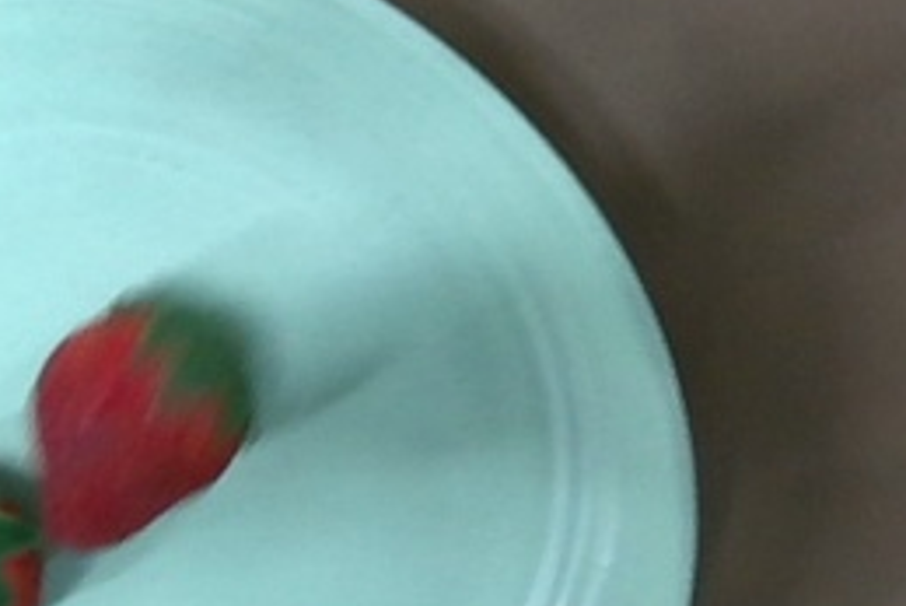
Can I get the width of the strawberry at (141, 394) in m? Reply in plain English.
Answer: Looks like 0.033 m.
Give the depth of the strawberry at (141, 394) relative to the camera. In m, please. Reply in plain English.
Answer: 0.209 m, roughly.
